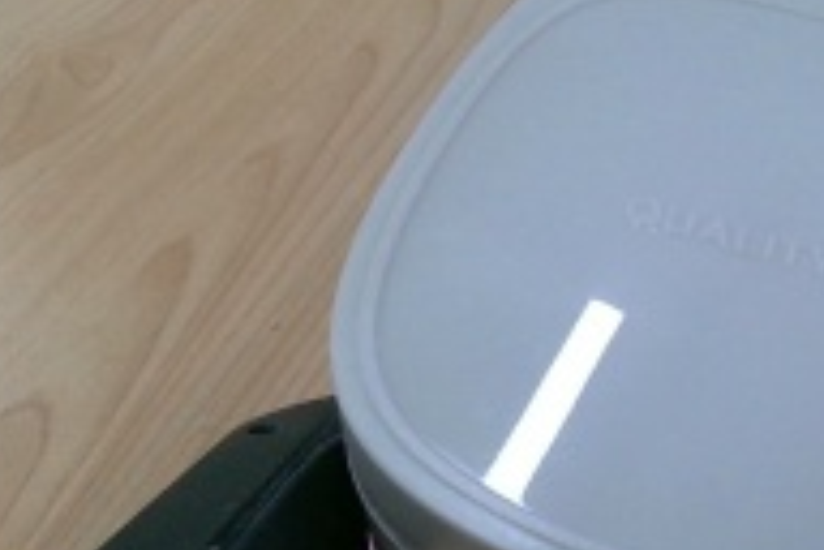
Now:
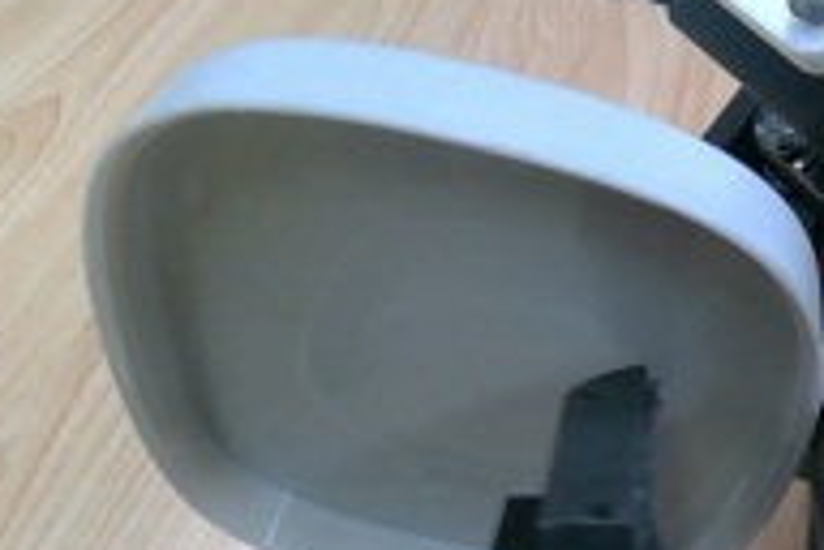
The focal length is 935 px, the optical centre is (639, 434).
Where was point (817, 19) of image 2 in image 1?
out of view
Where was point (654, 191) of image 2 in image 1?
moved
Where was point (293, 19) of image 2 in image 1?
out of view
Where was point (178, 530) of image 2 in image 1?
hidden
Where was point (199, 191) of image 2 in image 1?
out of view
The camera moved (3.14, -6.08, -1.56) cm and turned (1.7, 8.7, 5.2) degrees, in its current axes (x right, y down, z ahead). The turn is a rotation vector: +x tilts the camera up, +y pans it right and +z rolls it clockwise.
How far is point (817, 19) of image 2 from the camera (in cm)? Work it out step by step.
Match in image 1: out of view, so can't triangulate
Estimated depth ≈ 10.3 cm
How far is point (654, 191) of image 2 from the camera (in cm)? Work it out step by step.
Match in image 1: it moved, so can't triangulate
Estimated depth ≈ 6.7 cm
